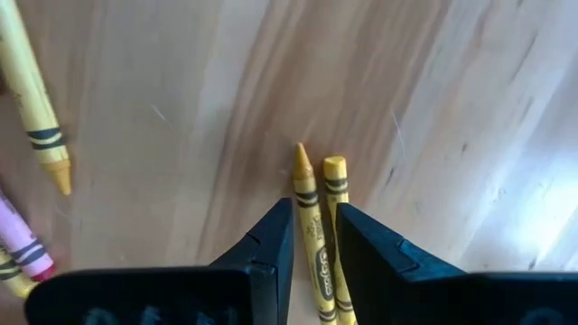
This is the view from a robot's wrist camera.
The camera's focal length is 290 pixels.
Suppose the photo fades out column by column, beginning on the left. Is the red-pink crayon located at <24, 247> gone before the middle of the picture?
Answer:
yes
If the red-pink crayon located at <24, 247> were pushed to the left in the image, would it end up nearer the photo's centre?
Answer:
no
